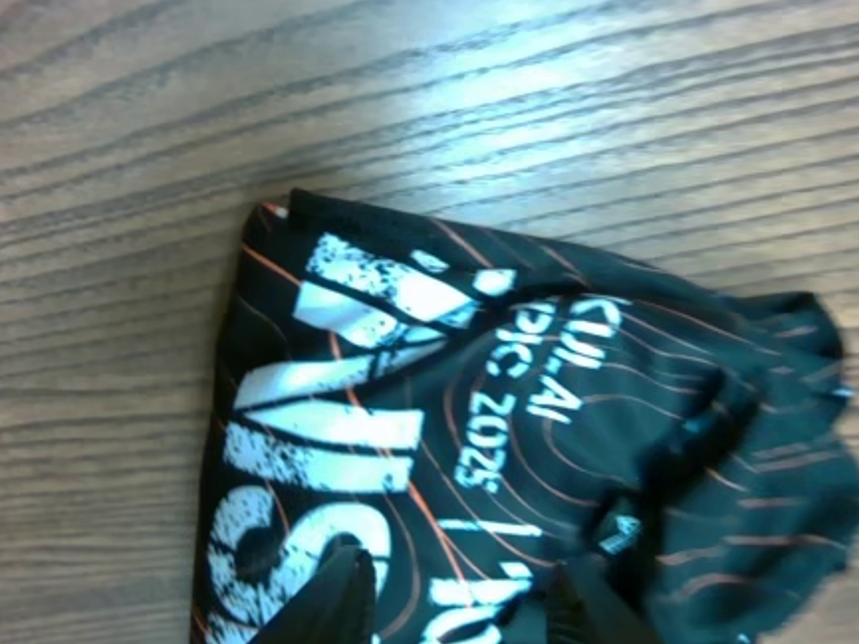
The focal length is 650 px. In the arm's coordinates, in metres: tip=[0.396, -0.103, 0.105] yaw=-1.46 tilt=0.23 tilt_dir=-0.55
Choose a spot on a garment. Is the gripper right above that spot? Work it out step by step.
Garment: pixel (506, 405)
Where the gripper would land: (418, 391)
Offset right in the picture ~ 0.026 m
Offset up in the picture ~ -0.005 m
Picture right, in the arm's axes = (cos(yaw), sin(yaw)) = (cos(-1.46), sin(-1.46)) = (0.111, -0.994)
Picture up, in the arm's axes = (-sin(yaw), cos(yaw)) = (0.994, 0.111)
Move = offset right * picture right + offset up * picture up = 0.026 * (0.111, -0.994) + (-0.005) * (0.994, 0.111) = (-0.002, -0.026) m
New position = tip + move = (0.396, -0.103) + (-0.002, -0.026) = (0.394, -0.129) m
Distance to move = sqrt((-0.002)**2 + (-0.026)**2) = 0.026 m
Lined up (within 0.02 m)? 0.026 >= 0.02, so no
